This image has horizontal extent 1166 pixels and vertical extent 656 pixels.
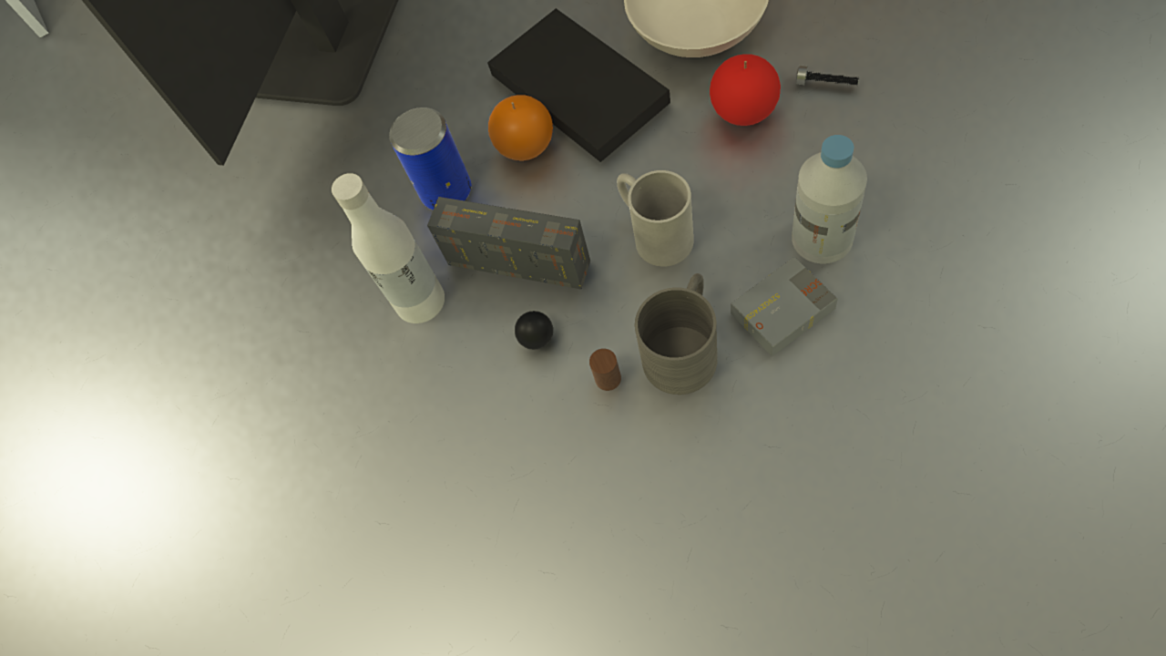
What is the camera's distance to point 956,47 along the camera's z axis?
3.687 feet

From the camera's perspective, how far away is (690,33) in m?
1.19

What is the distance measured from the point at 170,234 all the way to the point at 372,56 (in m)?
0.35

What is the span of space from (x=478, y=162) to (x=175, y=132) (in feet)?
1.43

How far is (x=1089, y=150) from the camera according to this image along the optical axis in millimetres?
1035

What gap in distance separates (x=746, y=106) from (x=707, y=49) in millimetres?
102

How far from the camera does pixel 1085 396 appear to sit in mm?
914

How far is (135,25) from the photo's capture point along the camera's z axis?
0.93 meters

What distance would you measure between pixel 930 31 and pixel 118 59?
1.12m

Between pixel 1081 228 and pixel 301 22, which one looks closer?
pixel 1081 228

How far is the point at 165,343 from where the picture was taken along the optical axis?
3.601 feet

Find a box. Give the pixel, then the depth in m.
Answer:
(580, 83), 1.150 m

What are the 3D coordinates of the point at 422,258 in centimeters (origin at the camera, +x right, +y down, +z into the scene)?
(-17.4, -7.5, 99.2)

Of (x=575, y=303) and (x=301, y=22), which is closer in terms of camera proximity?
(x=575, y=303)

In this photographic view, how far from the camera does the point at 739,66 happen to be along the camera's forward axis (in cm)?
106.2

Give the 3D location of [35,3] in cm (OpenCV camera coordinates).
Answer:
(-83.7, -49.7, 140.6)

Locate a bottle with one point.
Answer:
(389, 253)

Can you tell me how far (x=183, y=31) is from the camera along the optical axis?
99.8cm

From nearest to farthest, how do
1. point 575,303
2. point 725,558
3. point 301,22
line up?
point 725,558 < point 575,303 < point 301,22
